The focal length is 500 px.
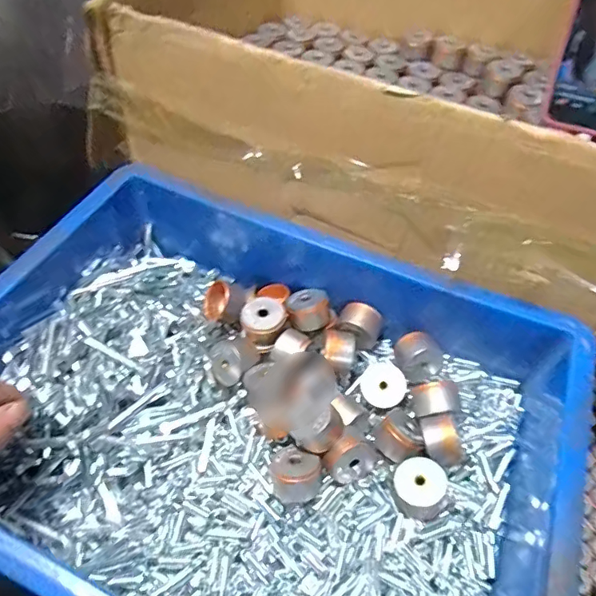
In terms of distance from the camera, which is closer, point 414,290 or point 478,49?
point 414,290

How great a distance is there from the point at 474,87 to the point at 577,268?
0.940ft

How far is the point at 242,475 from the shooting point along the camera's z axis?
366 millimetres

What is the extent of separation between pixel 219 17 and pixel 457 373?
420mm

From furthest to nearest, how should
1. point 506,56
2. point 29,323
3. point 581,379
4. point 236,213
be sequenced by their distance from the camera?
1. point 506,56
2. point 236,213
3. point 29,323
4. point 581,379

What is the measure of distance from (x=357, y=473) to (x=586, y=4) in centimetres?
46.0

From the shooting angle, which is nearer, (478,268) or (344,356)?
(478,268)

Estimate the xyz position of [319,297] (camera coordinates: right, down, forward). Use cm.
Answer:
(1.8, 0.0, 41.8)

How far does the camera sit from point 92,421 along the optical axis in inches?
13.96

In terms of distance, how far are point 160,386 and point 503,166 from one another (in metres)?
0.284

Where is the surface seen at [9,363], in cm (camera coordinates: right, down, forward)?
(-20.7, 4.7, 36.0)

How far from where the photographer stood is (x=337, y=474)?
352 millimetres

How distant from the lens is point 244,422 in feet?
1.291

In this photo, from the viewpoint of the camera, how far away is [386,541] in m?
0.346

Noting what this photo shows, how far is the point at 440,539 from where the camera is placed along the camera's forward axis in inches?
13.69

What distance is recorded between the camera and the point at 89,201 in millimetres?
411

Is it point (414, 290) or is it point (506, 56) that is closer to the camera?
point (414, 290)

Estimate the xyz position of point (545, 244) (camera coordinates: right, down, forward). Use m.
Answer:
(0.163, -0.036, 0.331)

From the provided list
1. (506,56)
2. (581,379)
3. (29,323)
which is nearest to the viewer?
(581,379)

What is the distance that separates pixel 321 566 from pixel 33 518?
0.640 ft

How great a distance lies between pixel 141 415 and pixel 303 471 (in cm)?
12.4

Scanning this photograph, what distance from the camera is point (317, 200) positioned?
38.7cm

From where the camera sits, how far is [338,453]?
13.55 inches
